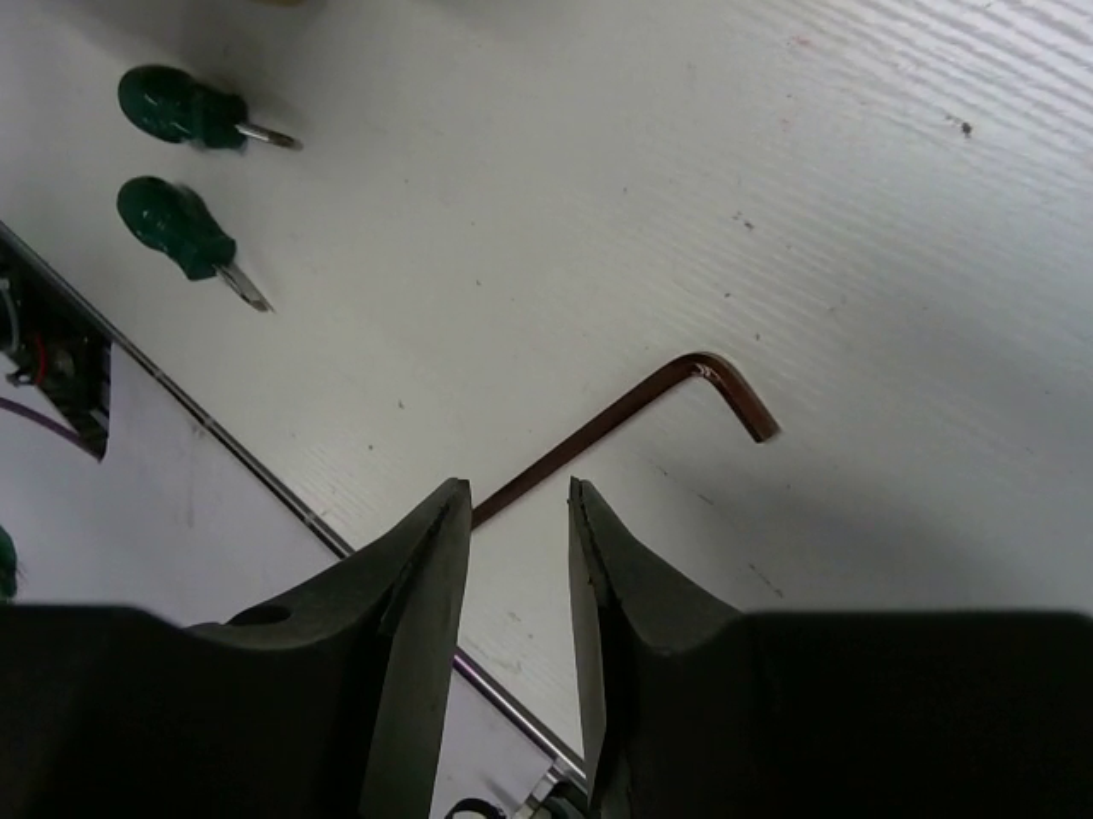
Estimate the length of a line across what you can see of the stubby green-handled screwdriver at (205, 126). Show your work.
True size: about 2.6 cm
Edges: (197, 144), (220, 93)
Size in pixels = sqrt((220 - 197)^2 + (144 - 93)^2) = 56 px
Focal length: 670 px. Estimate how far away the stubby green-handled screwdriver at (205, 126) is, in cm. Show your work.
Distance = focal length * true size / size in pixels = 670 * 2.6 / 56 = 31.1 cm
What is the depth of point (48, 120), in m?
0.416
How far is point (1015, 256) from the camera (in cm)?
17.7
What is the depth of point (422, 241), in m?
0.284
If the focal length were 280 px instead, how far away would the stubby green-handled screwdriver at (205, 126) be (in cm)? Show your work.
Distance = focal length * true size / size in pixels = 280 * 2.6 / 56 = 13.0 cm
